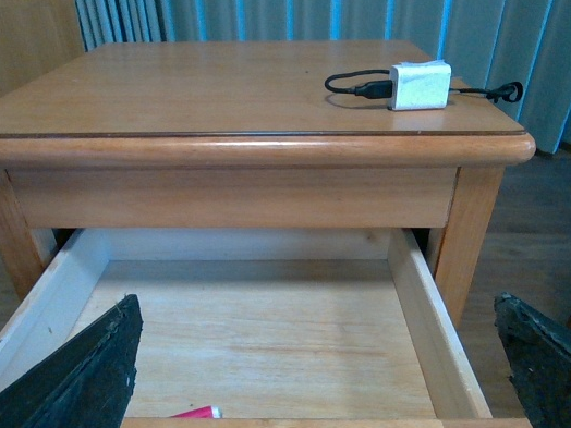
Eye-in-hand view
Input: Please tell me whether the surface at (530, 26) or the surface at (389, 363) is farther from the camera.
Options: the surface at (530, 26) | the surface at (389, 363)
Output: the surface at (530, 26)
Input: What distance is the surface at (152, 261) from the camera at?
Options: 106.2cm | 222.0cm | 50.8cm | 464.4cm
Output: 50.8cm
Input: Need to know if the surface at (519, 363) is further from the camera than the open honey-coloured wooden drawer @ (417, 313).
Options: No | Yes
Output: No
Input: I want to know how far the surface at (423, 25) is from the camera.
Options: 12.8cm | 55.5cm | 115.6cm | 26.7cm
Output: 115.6cm
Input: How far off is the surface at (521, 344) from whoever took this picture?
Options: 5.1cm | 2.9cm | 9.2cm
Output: 9.2cm
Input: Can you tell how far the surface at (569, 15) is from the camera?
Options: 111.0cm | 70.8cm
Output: 111.0cm
